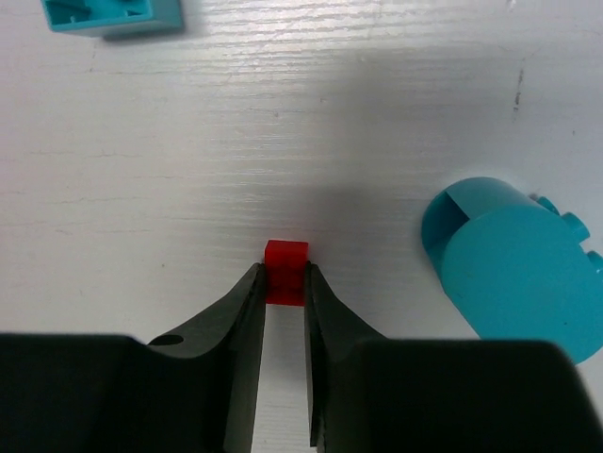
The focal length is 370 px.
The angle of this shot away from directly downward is 23 degrees.
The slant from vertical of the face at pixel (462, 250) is 88 degrees.
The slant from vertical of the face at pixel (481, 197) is 0 degrees.
